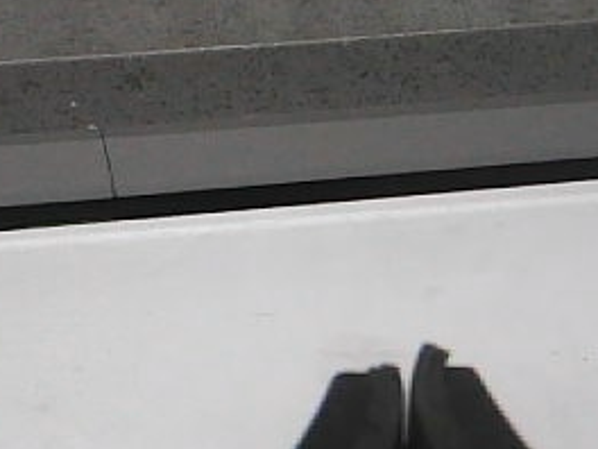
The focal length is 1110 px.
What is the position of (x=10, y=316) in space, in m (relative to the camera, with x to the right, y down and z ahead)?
(-0.134, 0.042, 0.537)

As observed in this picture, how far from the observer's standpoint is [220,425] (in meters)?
0.463

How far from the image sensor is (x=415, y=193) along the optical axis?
0.598 metres

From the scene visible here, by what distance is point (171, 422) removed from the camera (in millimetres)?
467

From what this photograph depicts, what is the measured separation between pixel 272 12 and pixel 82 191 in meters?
0.135

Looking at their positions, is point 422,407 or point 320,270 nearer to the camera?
point 422,407

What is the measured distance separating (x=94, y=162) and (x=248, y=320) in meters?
0.126

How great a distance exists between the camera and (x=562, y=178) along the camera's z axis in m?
0.596

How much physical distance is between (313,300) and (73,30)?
7.33 inches

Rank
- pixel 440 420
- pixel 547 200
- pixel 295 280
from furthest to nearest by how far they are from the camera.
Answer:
pixel 547 200, pixel 295 280, pixel 440 420

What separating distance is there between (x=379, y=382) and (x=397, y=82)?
44.0cm

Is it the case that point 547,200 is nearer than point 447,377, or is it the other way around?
point 447,377

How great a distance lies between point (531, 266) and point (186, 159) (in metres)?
0.185

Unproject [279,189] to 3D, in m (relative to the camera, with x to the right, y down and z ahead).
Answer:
(-0.010, -0.019, 0.594)

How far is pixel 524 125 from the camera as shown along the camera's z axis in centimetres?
57.6

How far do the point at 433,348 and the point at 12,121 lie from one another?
239 millimetres

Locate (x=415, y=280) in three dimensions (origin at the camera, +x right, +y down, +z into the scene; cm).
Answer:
(5.6, 2.7, 53.1)

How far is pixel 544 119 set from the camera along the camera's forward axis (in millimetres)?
574

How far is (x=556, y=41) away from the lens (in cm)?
54.0

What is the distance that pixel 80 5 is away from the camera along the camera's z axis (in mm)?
598

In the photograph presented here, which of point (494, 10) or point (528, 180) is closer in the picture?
point (494, 10)

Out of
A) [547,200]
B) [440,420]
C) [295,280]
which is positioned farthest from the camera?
[547,200]

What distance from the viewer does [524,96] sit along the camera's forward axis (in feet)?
1.840
